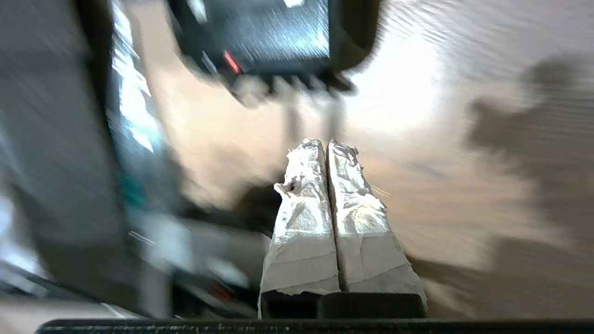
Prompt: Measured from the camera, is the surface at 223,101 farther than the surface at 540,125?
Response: Yes

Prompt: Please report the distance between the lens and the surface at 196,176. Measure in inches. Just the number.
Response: 32.0

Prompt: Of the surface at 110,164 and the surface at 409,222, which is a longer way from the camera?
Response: surface at 110,164

